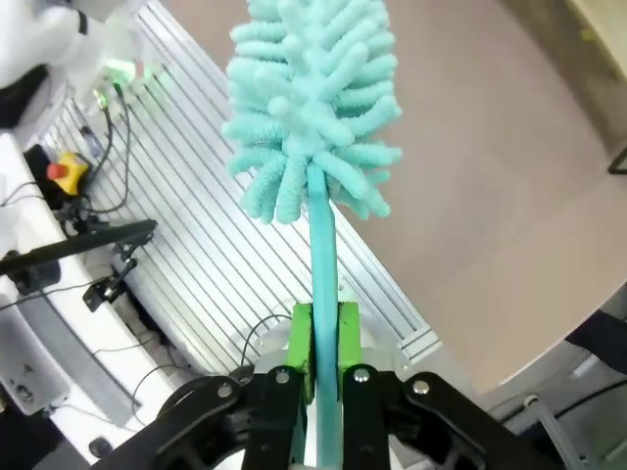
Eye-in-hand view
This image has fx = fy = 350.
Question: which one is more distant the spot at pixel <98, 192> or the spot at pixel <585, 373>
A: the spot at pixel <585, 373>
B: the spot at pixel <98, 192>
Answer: A

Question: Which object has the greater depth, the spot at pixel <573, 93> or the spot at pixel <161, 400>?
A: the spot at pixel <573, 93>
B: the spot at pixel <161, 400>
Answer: B

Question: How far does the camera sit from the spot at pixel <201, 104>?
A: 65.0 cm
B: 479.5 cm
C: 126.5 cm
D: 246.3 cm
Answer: A

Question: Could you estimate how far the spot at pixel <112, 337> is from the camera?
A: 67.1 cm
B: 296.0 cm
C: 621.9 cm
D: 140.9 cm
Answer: A

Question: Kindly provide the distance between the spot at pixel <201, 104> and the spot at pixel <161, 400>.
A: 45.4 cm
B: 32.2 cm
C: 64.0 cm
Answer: C

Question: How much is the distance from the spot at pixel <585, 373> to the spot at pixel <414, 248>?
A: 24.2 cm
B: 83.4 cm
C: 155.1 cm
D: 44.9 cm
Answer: C

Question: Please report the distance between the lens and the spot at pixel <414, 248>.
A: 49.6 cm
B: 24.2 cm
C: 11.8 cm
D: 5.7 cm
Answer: A

